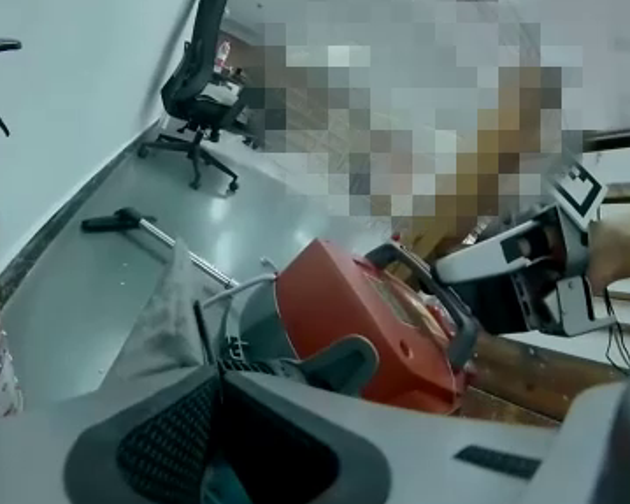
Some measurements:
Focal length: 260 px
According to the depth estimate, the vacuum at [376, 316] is 18.8 cm from the camera.
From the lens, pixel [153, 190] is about 100.8 cm away.
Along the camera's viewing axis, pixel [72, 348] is 33.5 cm out.
